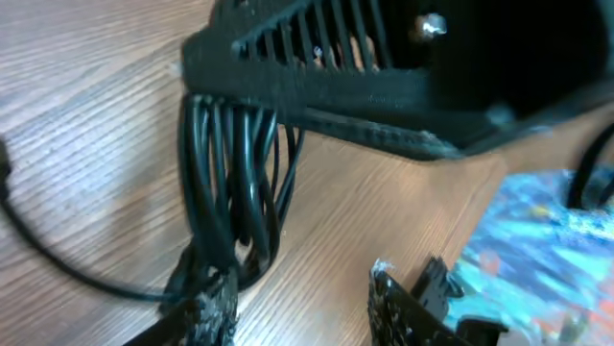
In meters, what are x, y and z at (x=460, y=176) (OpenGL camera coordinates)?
(0.318, -0.006, -0.651)

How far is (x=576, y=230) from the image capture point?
78.2cm

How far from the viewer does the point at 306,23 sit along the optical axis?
0.08 meters

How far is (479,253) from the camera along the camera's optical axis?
3.371 ft

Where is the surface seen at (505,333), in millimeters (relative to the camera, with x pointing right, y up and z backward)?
(222, -180, -348)

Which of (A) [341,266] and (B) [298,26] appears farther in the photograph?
(A) [341,266]

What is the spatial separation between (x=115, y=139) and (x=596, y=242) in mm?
1036

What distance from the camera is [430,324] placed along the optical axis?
0.204ft

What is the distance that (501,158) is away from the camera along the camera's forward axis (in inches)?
30.46

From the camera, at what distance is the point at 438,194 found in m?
0.60

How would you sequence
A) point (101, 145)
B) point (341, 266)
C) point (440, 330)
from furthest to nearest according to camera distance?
point (341, 266), point (101, 145), point (440, 330)

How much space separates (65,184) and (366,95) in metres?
0.31

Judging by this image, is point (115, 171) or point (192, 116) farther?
point (115, 171)

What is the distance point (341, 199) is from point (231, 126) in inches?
14.84

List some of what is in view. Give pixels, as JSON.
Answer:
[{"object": "loose black cord", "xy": [58, 259]}]

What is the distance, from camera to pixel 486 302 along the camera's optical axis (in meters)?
1.11

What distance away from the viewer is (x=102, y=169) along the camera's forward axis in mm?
295

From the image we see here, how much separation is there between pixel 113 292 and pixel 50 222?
0.08m
